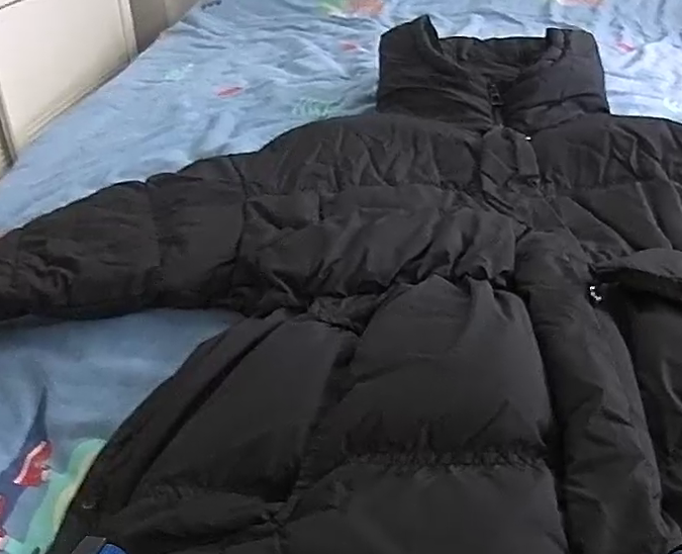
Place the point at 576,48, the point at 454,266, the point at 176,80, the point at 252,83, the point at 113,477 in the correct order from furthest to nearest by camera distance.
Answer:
the point at 176,80, the point at 252,83, the point at 576,48, the point at 454,266, the point at 113,477

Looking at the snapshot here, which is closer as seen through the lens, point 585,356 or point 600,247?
point 585,356

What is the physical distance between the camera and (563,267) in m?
0.398

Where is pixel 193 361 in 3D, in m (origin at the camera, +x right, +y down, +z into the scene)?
(-0.093, 0.051, 0.381)

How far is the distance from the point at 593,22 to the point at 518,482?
4.250ft

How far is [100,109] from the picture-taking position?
101.2 cm

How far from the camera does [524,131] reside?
646 mm

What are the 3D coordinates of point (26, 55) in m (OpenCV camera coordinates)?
(-0.752, -0.549, 1.292)

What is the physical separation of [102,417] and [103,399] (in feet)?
0.053

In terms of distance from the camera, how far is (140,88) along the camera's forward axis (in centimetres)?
109.4

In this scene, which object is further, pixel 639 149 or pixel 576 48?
pixel 576 48

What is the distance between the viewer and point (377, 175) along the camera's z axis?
0.581 metres

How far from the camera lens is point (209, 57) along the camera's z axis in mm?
1213

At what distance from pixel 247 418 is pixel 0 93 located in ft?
4.116

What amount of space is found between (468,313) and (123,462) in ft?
0.710

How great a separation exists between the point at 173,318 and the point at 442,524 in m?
0.303

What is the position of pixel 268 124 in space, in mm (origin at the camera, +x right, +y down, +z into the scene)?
(-96, -199, 795)

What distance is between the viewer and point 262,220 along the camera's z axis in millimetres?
521

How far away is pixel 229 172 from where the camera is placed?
59.4 centimetres

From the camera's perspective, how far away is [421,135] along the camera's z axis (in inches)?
24.41

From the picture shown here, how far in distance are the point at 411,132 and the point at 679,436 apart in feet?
1.404

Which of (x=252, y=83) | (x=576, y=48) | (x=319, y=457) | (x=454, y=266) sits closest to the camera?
(x=319, y=457)
